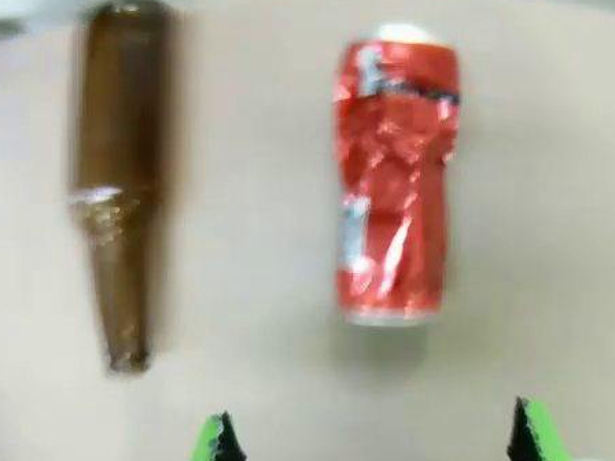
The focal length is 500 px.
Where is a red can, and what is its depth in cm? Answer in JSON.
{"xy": [394, 184], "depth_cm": 21.6}
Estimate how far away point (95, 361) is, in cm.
28.0
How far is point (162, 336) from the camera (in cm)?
27.6
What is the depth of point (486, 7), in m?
0.241
